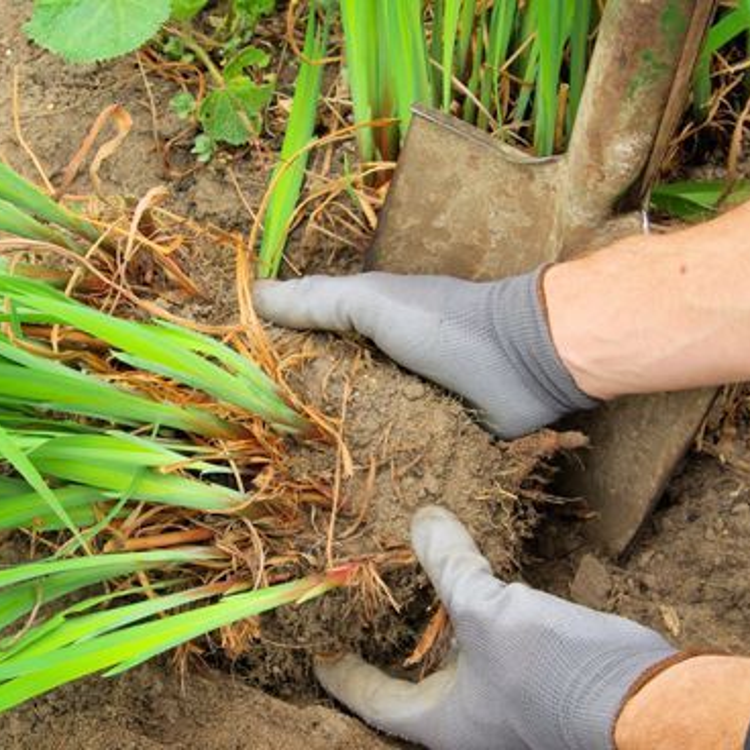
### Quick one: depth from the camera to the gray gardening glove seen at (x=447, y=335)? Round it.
101 centimeters

